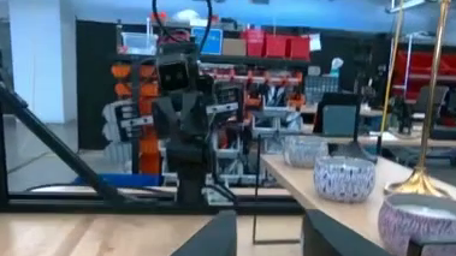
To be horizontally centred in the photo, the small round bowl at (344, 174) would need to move left.
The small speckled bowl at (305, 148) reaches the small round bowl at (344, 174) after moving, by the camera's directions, 11 millimeters right, 29 millimeters down and 142 millimeters back.
